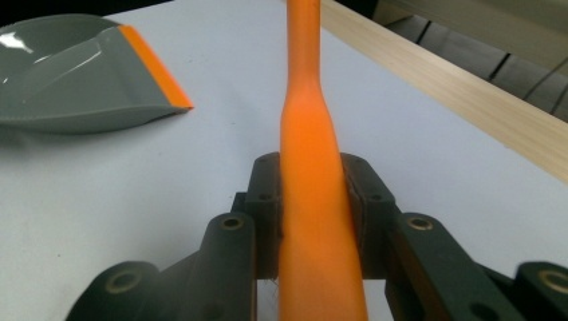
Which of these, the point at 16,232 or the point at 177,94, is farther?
the point at 177,94

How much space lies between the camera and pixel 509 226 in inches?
6.70

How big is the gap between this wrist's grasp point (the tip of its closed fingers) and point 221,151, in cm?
11.1

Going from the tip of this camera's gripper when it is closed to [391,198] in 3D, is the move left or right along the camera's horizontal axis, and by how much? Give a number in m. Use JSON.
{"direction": "right", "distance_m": 0.020}

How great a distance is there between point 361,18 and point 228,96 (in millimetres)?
256

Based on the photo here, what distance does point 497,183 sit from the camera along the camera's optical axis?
19.1 centimetres

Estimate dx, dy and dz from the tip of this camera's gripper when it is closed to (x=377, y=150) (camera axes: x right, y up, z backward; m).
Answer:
(0.059, 0.016, -0.097)

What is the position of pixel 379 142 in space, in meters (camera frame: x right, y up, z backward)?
(0.072, 0.014, -0.215)

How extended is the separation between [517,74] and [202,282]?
6.163ft

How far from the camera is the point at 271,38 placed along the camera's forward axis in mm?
318

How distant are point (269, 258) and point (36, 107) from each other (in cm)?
26.5

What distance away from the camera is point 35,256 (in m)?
0.159

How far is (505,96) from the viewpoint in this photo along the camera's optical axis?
0.941 feet

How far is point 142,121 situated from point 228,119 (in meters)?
0.066

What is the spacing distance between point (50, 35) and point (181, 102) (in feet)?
0.566

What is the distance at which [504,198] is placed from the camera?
0.183 metres

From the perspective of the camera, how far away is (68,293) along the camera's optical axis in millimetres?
146

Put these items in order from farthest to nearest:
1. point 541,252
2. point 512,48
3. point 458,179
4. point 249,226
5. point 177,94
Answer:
point 512,48
point 177,94
point 458,179
point 541,252
point 249,226

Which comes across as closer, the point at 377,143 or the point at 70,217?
the point at 70,217

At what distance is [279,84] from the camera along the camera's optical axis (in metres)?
0.262

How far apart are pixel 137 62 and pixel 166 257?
207 mm

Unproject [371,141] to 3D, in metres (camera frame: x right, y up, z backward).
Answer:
(0.066, 0.015, -0.216)

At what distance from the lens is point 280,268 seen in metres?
0.077

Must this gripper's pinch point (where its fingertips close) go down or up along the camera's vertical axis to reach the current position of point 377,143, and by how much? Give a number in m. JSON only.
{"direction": "up", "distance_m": 0.021}

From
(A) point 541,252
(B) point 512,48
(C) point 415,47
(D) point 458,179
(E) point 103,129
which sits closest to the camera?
(A) point 541,252

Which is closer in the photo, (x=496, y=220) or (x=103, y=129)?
(x=496, y=220)

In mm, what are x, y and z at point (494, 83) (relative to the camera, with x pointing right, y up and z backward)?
(1030, 376, -1399)
